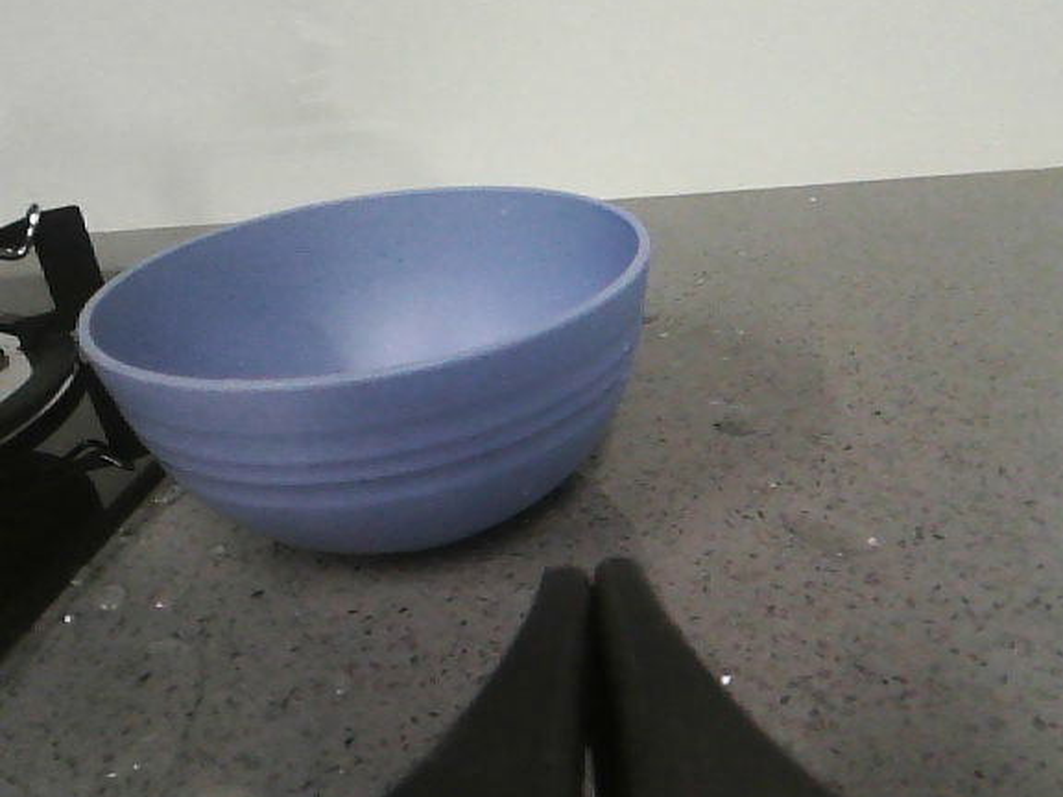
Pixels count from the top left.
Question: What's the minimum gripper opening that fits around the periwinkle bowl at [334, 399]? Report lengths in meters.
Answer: 0.119 meters

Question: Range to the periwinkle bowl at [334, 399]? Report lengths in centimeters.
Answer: 18.4 centimeters

